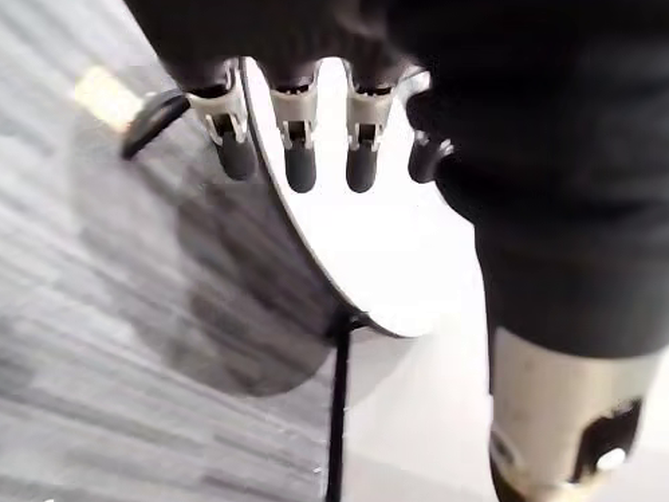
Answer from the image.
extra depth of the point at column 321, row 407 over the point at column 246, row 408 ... 8.8 inches
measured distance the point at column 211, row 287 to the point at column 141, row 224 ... 8.9 inches
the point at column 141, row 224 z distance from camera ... 36.3 inches
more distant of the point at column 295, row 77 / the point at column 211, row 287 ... The point at column 211, row 287
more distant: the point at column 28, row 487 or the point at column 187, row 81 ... The point at column 28, row 487
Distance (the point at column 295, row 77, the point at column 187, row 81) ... 1.1 inches
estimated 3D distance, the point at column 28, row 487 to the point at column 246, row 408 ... 19.0 inches
